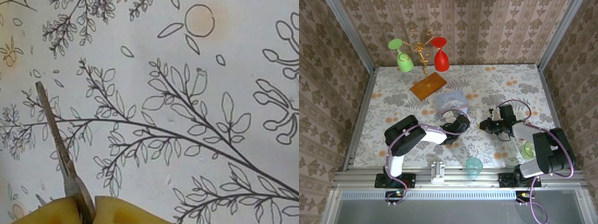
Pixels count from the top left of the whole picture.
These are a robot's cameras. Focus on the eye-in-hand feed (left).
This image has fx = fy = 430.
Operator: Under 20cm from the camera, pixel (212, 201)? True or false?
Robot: True
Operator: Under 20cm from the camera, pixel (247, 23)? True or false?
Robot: True
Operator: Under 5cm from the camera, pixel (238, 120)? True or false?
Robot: False
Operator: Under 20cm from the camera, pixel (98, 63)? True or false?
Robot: True
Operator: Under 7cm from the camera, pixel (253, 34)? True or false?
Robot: False
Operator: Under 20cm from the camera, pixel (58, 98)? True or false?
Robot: True
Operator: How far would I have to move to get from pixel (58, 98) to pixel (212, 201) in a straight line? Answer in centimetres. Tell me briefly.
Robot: Pixel (212, 201) lies at a distance from pixel (58, 98) of about 6.9cm.
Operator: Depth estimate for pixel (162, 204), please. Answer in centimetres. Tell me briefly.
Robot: The range from the camera to pixel (162, 204) is 13.7cm.
